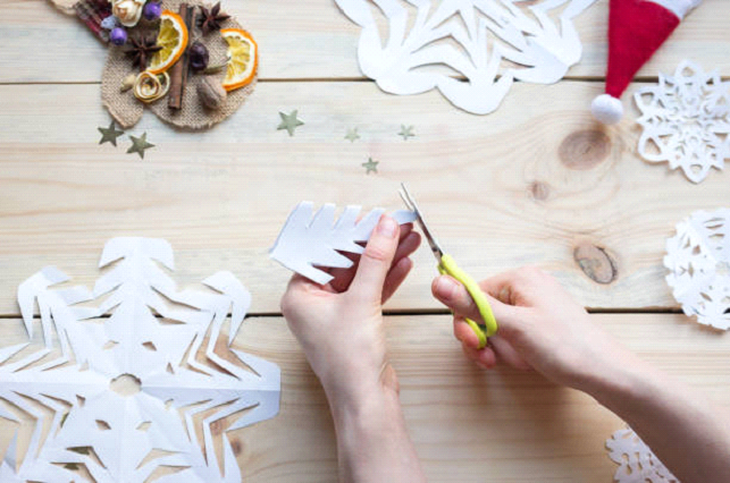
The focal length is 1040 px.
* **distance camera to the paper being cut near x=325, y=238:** 0.743 meters.
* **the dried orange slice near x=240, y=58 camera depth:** 0.824 meters.
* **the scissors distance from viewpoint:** 0.715 meters.
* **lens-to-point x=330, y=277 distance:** 0.738 meters.
